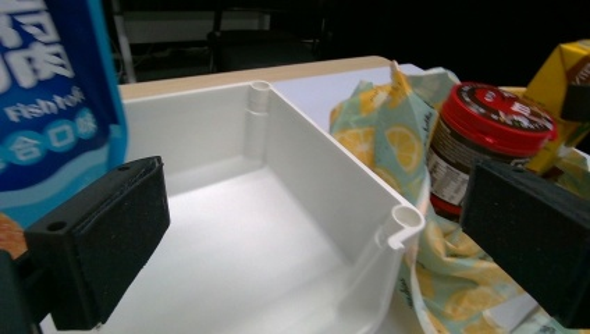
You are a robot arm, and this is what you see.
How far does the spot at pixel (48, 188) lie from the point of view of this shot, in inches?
6.2in from the camera.

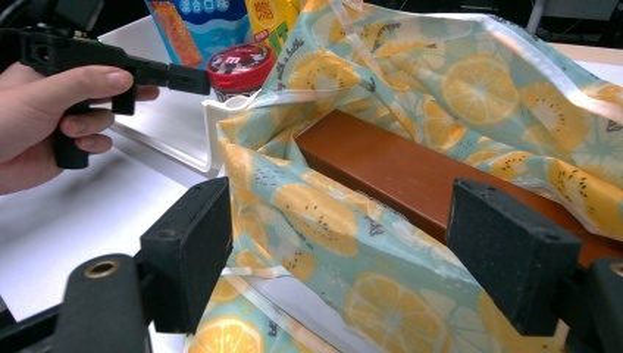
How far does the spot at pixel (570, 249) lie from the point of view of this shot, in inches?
2.5in from the camera.

